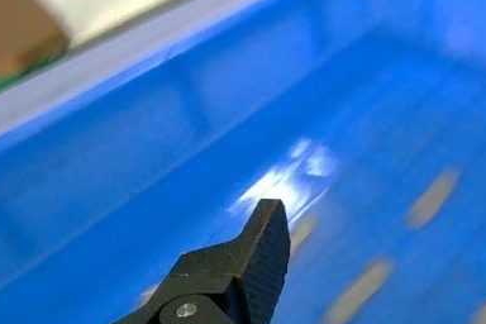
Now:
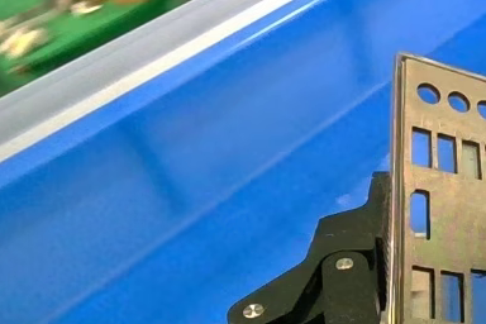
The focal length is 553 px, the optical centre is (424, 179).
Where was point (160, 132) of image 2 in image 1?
[2, 184]
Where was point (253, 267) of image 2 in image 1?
[93, 297]
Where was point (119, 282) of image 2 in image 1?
out of view
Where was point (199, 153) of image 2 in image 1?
[40, 202]
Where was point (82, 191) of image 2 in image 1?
out of view
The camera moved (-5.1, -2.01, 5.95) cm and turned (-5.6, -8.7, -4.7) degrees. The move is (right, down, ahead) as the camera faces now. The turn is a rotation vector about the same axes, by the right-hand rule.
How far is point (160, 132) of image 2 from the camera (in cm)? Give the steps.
Match in image 1: (2, 184)
Lens distortion: too large to triangulate
Depth by eye ≈ 23.1 cm
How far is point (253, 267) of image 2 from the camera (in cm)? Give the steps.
Match in image 1: (93, 297)
Lens distortion: small
With the camera's turn undone = (93, 297) rotated by (5.6, 8.7, 4.7) degrees = (196, 213)
Parallax in x = 196 - 253 = -57 px
Pixels from centre = 196 - 424 = -228 px
Depth = (focal length * move right - pixels from centre * move ahead) / parallax = (553 * (-5.1) - (-228) * 5.95) / (-57) = (-2820.3 - (-1356.6)) / (-57) = -1463.7 / (-57) = 25.7 cm
